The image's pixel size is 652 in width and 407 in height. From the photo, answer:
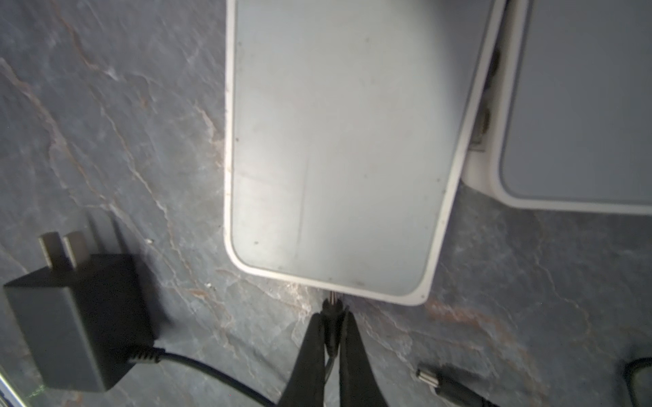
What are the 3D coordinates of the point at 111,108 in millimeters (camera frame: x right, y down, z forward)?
(-91, -34, 95)

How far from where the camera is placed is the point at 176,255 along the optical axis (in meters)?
0.11

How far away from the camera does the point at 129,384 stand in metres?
0.13

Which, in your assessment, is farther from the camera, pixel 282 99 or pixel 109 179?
pixel 109 179

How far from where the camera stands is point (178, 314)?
11.6 centimetres

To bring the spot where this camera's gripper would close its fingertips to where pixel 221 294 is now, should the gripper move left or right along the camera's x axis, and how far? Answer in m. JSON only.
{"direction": "left", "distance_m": 0.051}

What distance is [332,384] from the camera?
0.202 feet

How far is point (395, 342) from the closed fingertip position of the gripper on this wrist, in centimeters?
3.6

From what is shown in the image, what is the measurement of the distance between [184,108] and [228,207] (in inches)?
1.80

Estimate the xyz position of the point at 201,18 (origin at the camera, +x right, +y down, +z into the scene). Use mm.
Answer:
(-47, -61, 83)

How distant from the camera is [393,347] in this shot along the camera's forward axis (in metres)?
0.11

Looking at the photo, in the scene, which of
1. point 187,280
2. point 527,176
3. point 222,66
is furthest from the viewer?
point 187,280

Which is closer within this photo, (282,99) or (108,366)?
(282,99)

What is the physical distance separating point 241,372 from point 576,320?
0.15 m

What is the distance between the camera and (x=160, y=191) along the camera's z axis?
10.1cm

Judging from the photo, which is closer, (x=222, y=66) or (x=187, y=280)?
(x=222, y=66)

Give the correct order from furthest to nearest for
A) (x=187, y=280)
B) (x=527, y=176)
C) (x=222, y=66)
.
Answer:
(x=187, y=280)
(x=222, y=66)
(x=527, y=176)

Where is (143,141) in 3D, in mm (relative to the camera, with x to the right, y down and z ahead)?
(-79, -22, 97)

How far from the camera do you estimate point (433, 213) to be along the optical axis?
0.07 m

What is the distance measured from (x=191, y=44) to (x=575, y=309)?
0.18 m

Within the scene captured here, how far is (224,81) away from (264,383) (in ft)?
0.45

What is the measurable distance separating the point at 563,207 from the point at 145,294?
0.17 m

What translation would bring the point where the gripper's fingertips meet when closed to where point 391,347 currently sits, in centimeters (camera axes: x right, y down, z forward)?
(3.0, 1.5, 1.2)

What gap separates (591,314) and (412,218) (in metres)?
0.09

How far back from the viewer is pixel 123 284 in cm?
10.7

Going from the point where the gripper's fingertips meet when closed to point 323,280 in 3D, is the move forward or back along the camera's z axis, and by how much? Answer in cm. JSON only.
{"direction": "back", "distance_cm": 1.7}

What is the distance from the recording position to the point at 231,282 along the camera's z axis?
0.11 meters
